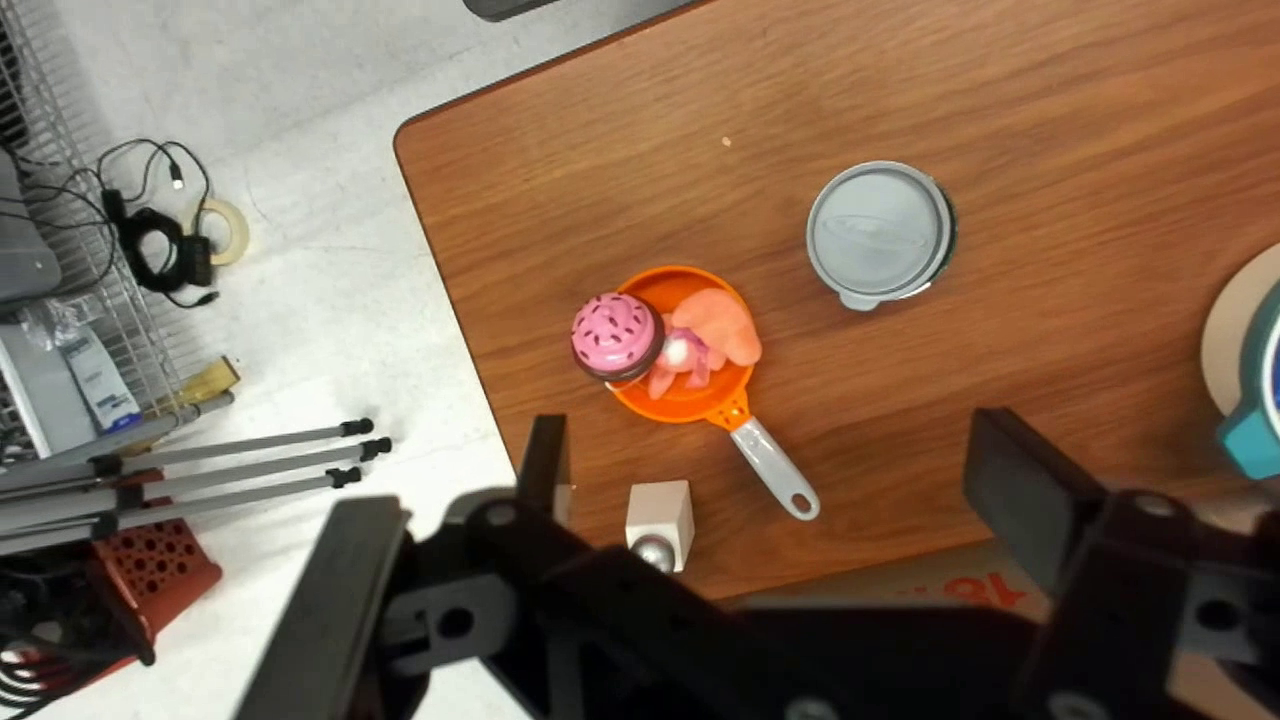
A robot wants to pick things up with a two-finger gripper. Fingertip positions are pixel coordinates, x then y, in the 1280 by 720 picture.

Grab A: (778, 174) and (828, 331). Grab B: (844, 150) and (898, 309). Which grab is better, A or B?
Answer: B

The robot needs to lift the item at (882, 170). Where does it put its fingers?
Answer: [[852, 319], [892, 145]]

